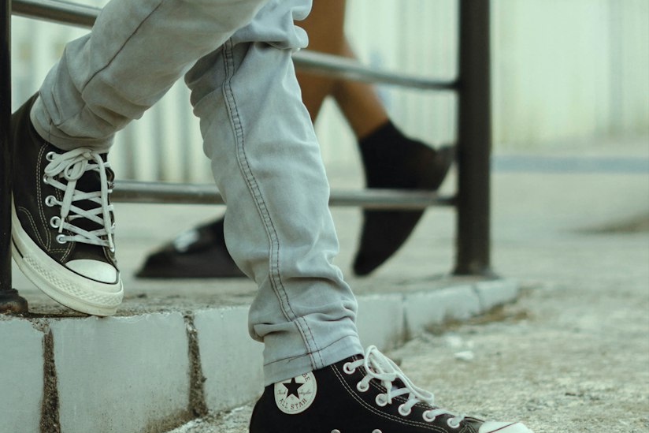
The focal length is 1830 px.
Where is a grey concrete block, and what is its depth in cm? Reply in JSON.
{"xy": [118, 379], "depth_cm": 198.9}
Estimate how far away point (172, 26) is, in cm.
184.3
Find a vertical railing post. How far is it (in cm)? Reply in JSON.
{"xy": [475, 20], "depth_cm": 322.8}
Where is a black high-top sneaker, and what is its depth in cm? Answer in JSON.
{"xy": [373, 430], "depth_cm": 187.6}
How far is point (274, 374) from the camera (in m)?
1.910
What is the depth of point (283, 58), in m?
1.979
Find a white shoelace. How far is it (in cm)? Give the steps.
Location: (396, 386)
Edge pixels: (350, 360), (457, 427)
Apparent size = sqrt((457 - 350)**2 + (427 - 360)**2) = 126 px
Actual size ~ 13.1 cm
Depth = focal length * actual size / apparent size = 1830 * 13.1 / 126 = 190.3 cm
